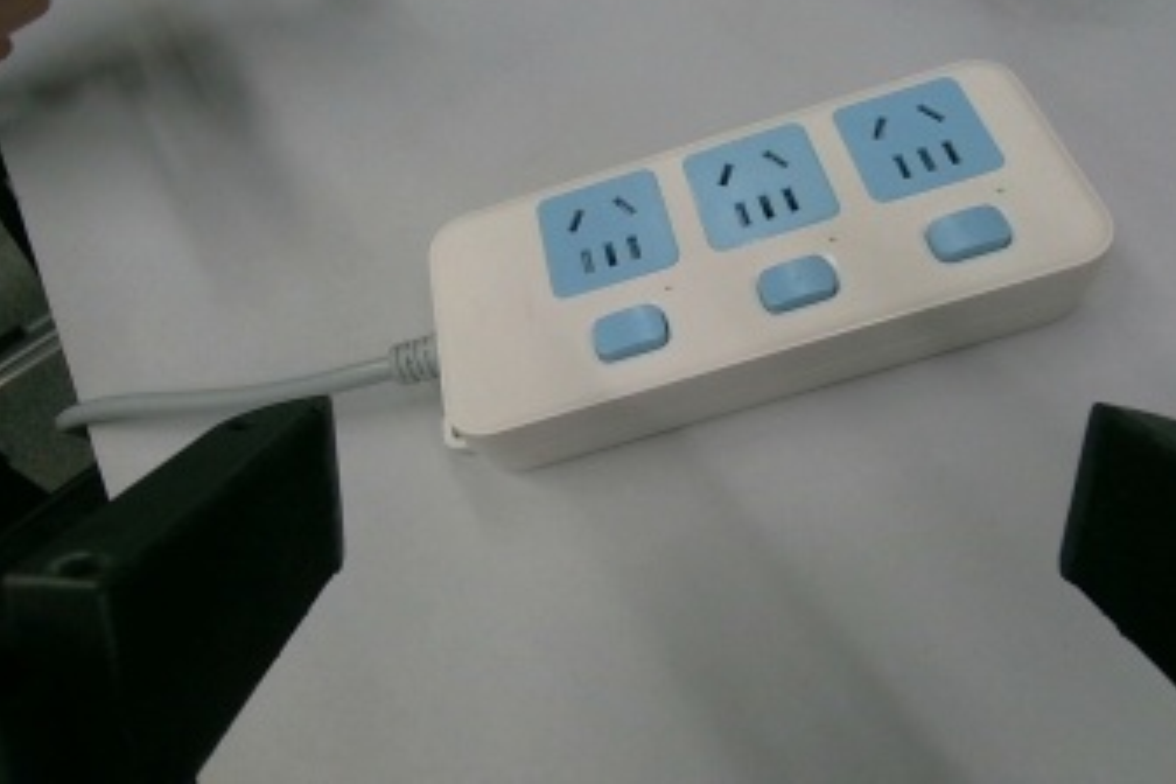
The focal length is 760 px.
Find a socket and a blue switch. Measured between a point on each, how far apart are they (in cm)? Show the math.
Socket: at (925, 260), depth ≈ 18.0 cm
Blue switch: at (631, 334), depth ≈ 18.5 cm
Gap in the image plane ≈ 7.2 cm
Depth gap = 18.5 − 18.0 = 0.5 cm
Distance = √(gap in the image plane² + depth gap²) = √(7.2² + 0.5²) = 7.2 cm
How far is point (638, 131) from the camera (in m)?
0.259
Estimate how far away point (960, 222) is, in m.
0.181
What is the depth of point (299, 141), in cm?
29.5
